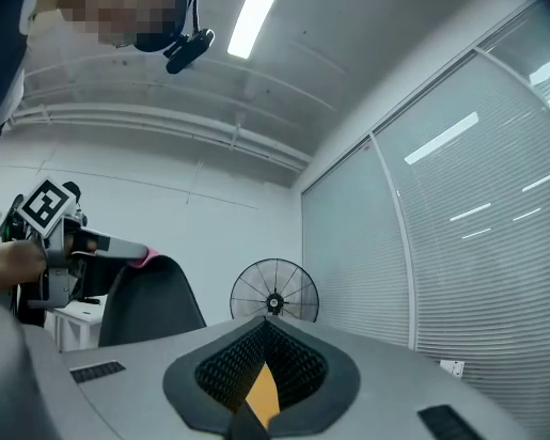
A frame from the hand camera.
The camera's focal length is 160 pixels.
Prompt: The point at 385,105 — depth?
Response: 102.0 cm.

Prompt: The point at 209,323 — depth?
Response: 123.2 cm.

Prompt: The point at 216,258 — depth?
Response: 149.7 cm.

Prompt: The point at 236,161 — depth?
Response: 207.2 cm.

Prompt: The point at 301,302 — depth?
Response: 118.7 cm.

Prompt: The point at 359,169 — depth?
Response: 121.8 cm.

